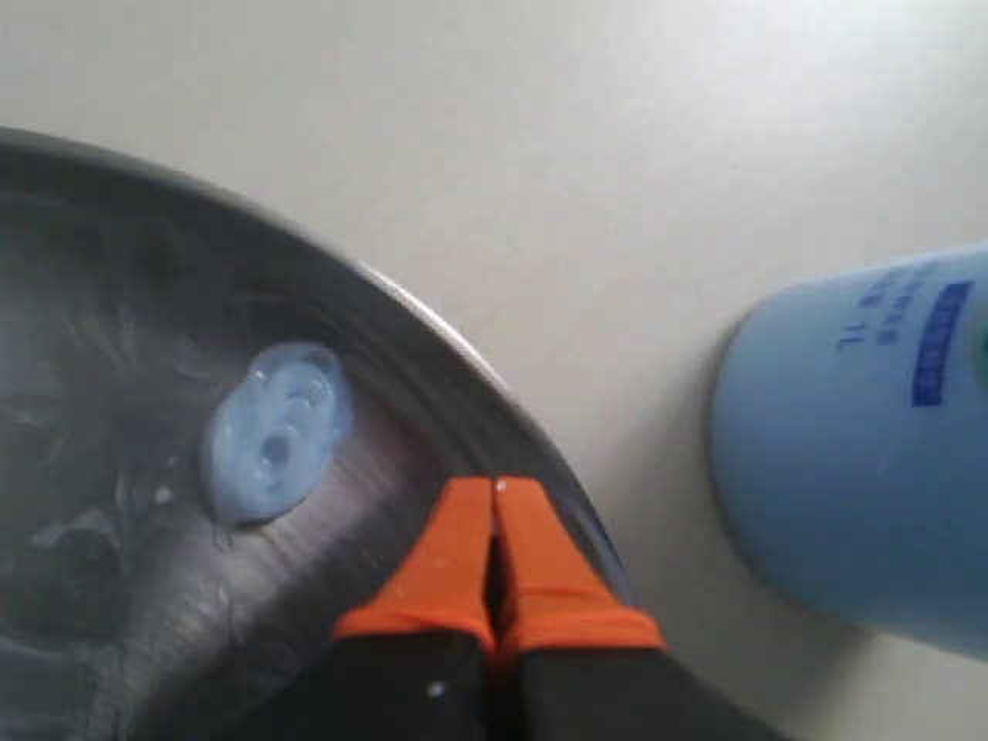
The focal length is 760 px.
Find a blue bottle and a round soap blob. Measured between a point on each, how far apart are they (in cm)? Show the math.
Blue bottle: pixel (849, 423), depth ≈ 14.8 cm
Round soap blob: pixel (272, 439), depth ≈ 14.6 cm
Difference in the image plane ≈ 11.1 cm
Depth difference = 14.8 - 14.6 = 0.2 cm
Straight-line distance = √(difference in the image plane² + depth difference²) = √(11.1² + 0.2²) = 11.1 cm
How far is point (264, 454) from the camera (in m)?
0.145
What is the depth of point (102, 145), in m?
0.143
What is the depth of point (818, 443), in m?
0.154
